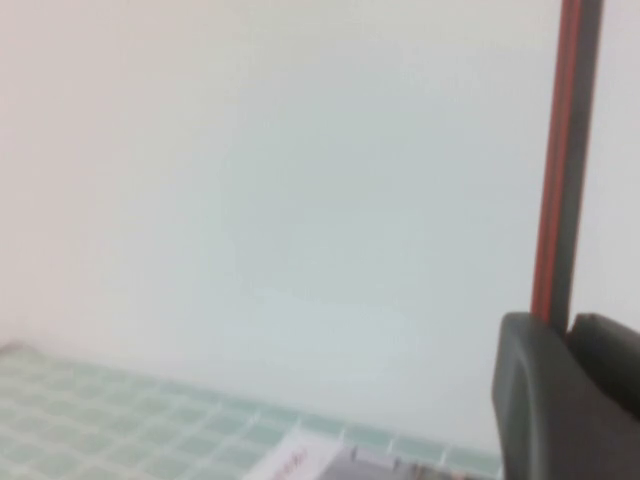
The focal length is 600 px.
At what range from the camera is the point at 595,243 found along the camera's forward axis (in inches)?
17.26

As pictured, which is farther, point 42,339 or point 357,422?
point 42,339

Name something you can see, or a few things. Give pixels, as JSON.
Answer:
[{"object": "pen", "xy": [565, 149]}]

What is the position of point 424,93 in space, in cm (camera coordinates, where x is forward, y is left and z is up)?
(46.2, -8.6, 11.7)

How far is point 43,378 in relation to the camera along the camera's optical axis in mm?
721

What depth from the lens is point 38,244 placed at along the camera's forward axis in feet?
2.306

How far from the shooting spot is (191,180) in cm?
57.8

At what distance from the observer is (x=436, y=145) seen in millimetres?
467

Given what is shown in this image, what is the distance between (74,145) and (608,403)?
0.636 meters

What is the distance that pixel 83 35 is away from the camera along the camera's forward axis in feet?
1.934

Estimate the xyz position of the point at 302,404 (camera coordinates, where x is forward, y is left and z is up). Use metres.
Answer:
(0.592, 0.009, -0.155)

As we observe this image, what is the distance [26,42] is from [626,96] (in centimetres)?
55.9

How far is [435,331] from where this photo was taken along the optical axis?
1.660 ft

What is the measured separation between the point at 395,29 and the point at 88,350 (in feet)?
1.648

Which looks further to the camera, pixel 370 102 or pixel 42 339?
pixel 42 339

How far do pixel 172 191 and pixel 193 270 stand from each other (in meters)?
0.082

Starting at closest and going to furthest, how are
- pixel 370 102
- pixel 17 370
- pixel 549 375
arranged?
pixel 549 375 → pixel 370 102 → pixel 17 370

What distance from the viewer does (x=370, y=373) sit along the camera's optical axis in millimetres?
548
